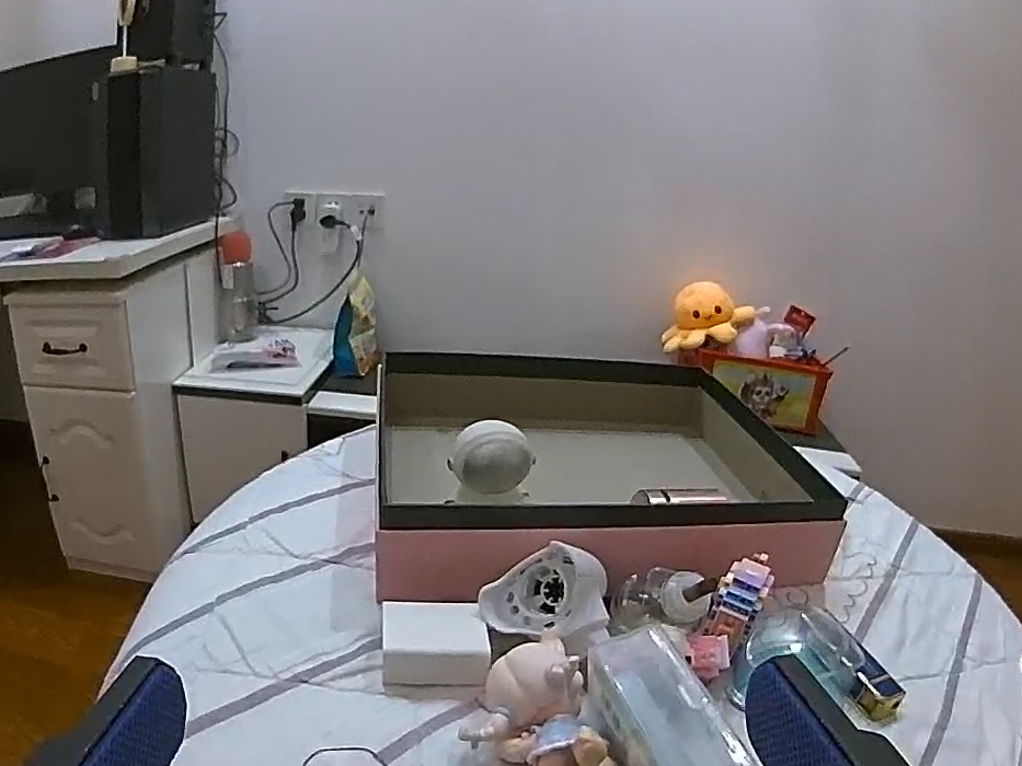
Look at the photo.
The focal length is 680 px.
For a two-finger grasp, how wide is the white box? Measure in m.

0.048 meters.

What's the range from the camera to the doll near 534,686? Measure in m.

0.269 meters.

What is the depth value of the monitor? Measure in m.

1.282 meters.

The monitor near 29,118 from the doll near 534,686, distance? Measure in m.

1.796 meters.

